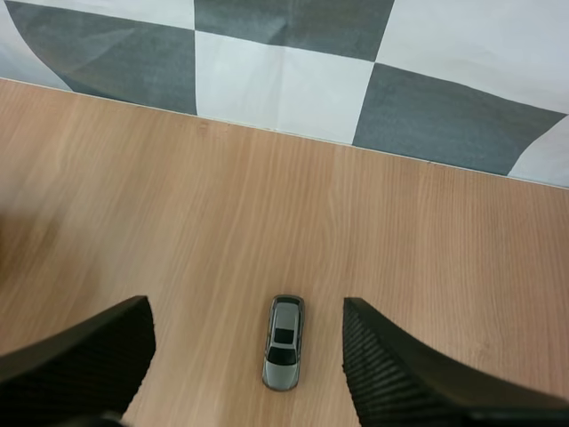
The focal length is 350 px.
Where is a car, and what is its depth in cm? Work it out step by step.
Location: (284, 354)
Edges: (279, 390), (288, 296)
Size in pixels = √((288 - 279)² + (390 - 296)²) = 94 px
Actual size ≈ 6.6 cm
Distance from the camera = focal length · actual size / size in pixels = 350 · 6.6 / 94 = 24.6 cm
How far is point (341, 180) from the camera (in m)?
0.324
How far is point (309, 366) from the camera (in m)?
0.260
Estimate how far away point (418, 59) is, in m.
0.270
